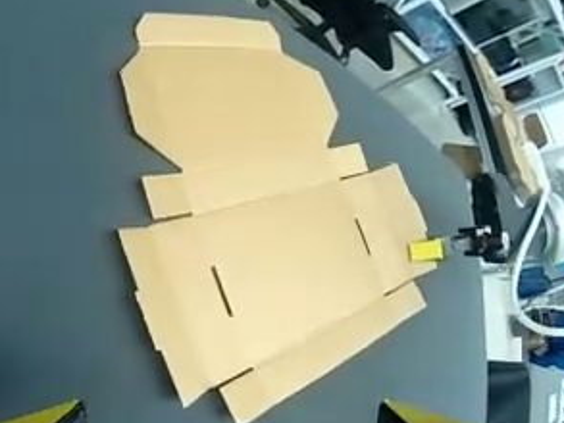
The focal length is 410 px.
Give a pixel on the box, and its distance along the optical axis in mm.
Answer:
(253,227), 383 mm

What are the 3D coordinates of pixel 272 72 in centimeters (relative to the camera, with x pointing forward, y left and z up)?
(49.0, 0.8, 17.6)

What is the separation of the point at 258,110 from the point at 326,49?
1622 mm

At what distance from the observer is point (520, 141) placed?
5.076 ft

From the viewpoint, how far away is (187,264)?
321 mm

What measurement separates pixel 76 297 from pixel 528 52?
149.37 inches

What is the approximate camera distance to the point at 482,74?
155.9 centimetres

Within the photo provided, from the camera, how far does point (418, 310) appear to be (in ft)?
1.790

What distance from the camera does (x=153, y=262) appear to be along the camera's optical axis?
0.986 feet

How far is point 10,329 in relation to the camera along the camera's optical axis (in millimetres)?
211

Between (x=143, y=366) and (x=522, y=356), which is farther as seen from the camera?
(x=522, y=356)

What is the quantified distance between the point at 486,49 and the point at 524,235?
10.207 feet

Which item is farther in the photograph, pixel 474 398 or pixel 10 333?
pixel 474 398

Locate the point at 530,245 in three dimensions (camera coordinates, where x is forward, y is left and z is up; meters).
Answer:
(0.455, -0.324, -0.031)

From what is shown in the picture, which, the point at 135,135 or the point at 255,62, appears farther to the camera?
the point at 255,62

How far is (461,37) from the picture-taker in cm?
273.6

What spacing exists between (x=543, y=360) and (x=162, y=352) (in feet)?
13.918

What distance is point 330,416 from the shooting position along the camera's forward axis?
378 millimetres
